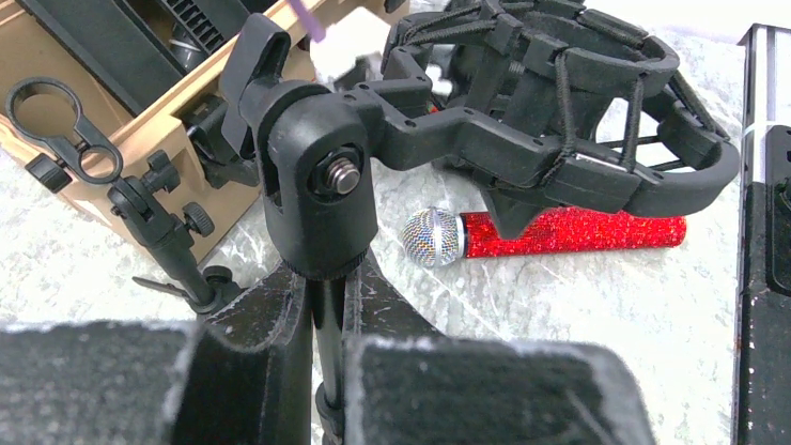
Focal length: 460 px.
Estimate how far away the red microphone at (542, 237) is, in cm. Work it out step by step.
Physical size ≈ 23.5 cm
Edges: (401, 237), (683, 237)
Apparent size = 683 - 401 = 282 px
Distance from the camera = focal length · physical size / apparent size = 460 · 23.5 / 282 = 38.3 cm
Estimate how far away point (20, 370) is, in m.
0.03
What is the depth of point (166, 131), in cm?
27.6
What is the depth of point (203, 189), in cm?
34.7
